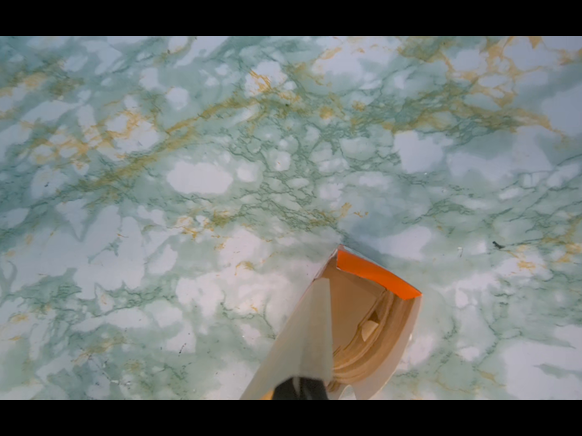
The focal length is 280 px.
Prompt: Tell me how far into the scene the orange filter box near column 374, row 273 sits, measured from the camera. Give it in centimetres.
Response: 16.4

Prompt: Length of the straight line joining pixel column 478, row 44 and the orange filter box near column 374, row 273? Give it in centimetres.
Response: 26.3

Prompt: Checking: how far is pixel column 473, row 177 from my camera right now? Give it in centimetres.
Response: 25.7

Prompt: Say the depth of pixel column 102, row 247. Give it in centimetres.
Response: 34.9

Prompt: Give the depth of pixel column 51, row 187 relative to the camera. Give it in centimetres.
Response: 38.1

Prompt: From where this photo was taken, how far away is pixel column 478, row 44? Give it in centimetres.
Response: 27.0

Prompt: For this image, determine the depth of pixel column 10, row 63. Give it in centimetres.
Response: 43.4

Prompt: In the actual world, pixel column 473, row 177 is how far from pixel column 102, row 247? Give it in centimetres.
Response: 42.0

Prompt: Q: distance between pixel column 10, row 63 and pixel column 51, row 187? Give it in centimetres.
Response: 22.4

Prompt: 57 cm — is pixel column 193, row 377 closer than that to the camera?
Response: Yes.

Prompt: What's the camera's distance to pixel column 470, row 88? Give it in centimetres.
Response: 26.7

